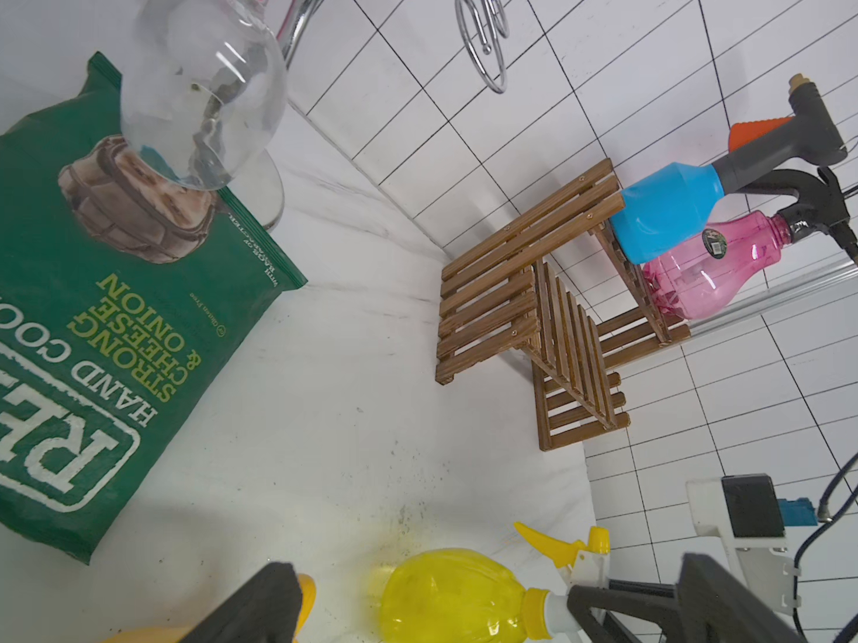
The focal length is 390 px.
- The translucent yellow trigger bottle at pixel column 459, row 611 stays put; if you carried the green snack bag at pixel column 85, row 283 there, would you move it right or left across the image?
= right
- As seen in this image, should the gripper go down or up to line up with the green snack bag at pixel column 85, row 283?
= up
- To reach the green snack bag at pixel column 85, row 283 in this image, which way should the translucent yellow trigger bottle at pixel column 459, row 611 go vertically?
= up
